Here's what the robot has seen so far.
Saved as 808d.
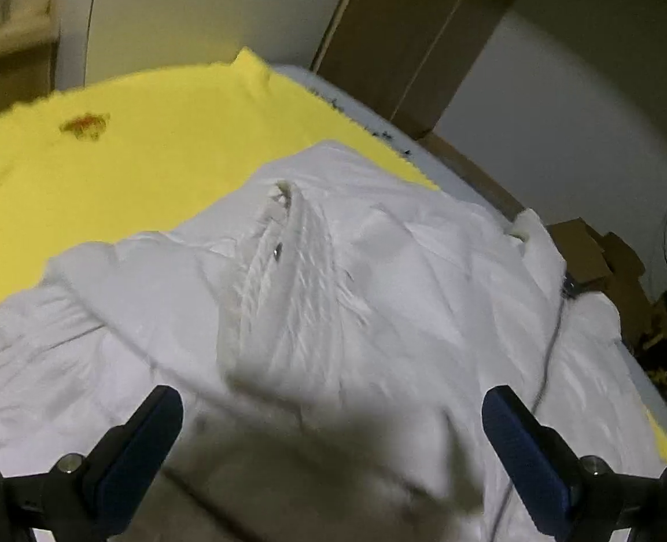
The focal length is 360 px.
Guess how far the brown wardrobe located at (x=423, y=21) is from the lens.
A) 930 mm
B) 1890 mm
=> A
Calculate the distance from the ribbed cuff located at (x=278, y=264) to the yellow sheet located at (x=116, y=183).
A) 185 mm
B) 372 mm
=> A
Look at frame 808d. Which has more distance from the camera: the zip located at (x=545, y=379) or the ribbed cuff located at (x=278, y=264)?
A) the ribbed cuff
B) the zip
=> B
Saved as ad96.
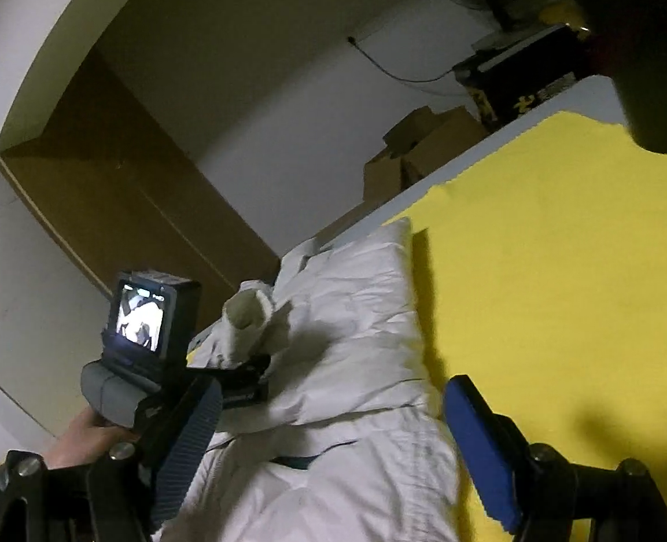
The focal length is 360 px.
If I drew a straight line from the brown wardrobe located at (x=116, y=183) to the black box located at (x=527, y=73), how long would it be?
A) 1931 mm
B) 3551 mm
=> A
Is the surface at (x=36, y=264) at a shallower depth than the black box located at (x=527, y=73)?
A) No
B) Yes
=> B
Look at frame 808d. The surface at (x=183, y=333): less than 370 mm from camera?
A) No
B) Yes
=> B
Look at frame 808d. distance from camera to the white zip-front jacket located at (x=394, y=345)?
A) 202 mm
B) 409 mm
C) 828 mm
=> A
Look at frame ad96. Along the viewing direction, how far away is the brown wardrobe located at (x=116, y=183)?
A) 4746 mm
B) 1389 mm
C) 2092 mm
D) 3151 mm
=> B
